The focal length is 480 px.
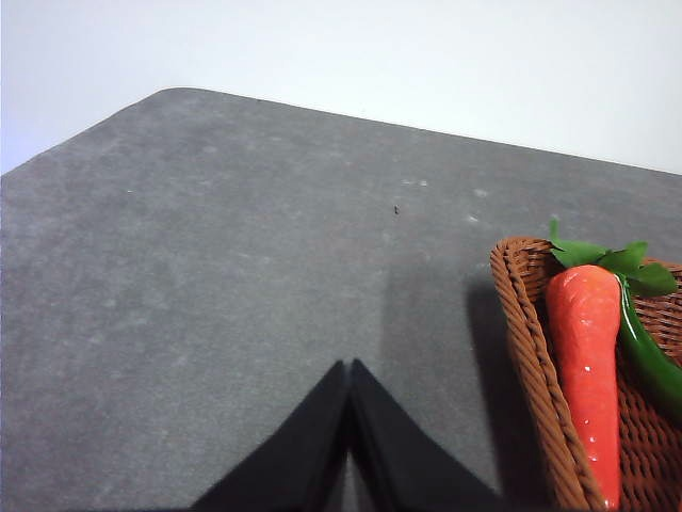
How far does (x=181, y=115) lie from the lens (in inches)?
25.17

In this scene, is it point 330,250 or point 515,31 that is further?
point 515,31

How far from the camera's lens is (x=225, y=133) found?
604mm

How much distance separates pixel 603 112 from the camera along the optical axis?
70.1 cm

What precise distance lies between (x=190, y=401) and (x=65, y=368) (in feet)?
0.235

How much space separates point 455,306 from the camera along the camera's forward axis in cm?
36.9

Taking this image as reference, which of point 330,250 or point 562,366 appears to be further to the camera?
point 330,250

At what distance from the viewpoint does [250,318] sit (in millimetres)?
322

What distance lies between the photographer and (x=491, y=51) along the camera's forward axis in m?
0.672

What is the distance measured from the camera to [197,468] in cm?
22.8

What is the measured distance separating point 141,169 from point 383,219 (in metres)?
0.245

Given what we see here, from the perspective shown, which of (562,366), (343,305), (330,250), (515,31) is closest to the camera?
(562,366)

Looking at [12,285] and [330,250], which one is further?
[330,250]

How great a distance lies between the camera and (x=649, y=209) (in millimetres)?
594

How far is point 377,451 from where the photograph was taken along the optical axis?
0.269 feet

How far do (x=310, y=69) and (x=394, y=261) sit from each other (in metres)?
0.414

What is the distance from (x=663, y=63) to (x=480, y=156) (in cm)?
27.6

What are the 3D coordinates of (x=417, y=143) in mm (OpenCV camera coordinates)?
(88, -158, 683)

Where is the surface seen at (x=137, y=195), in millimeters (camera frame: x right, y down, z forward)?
(-194, -53, 435)

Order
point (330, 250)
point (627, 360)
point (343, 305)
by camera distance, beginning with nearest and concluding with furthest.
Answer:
point (627, 360) → point (343, 305) → point (330, 250)

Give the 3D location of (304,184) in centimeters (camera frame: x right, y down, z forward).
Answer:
(-5.3, -7.5, 51.1)

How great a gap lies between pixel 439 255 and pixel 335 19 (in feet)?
1.362
